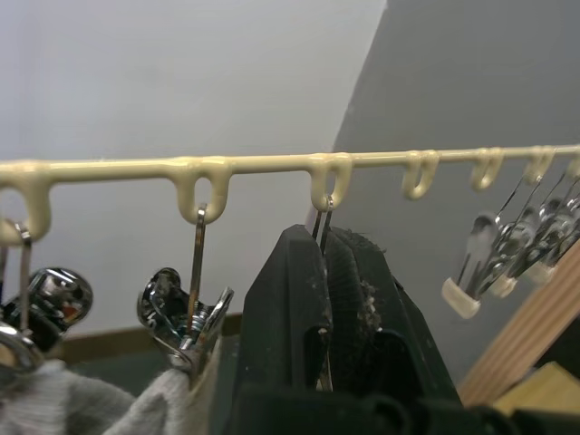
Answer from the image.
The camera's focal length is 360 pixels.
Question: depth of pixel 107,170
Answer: Roughly 4.0 inches from the viewpoint.

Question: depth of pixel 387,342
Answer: Roughly 2.5 inches from the viewpoint.

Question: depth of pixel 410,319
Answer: Roughly 2.7 inches from the viewpoint.

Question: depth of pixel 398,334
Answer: Roughly 2.5 inches from the viewpoint.

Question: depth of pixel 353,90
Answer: Roughly 34.7 inches from the viewpoint.

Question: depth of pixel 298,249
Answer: Roughly 3.2 inches from the viewpoint.

